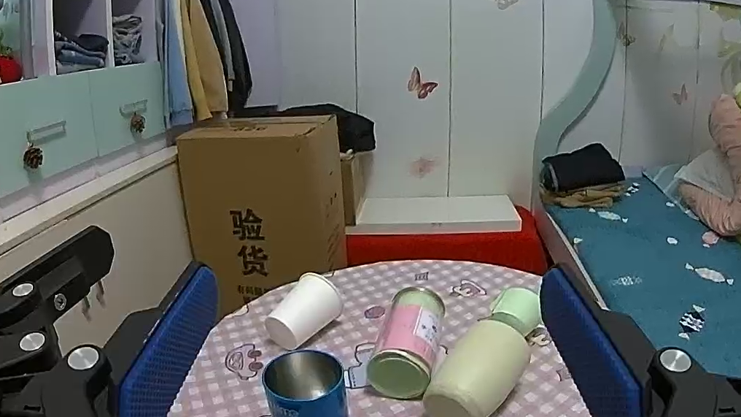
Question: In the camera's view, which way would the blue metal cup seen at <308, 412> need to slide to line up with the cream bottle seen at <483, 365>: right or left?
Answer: Right.

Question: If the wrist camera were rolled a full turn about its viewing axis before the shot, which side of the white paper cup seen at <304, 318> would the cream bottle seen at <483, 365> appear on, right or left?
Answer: Right.

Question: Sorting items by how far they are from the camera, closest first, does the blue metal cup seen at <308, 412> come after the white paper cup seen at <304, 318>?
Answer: No.

